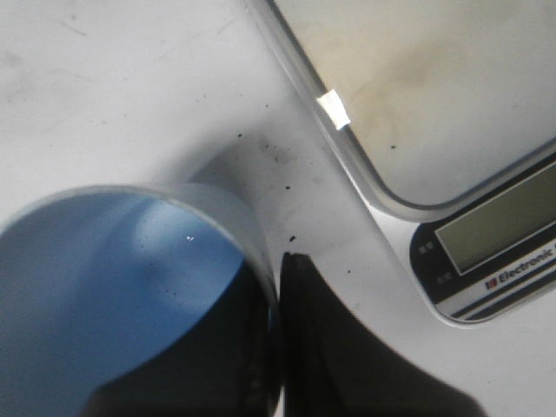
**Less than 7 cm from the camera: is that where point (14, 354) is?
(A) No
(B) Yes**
(A)

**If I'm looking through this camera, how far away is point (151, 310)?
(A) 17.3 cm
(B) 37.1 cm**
(A)

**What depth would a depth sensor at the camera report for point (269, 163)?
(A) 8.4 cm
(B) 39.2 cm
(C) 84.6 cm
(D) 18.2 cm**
(D)

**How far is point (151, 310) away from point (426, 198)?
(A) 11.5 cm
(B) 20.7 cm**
(A)

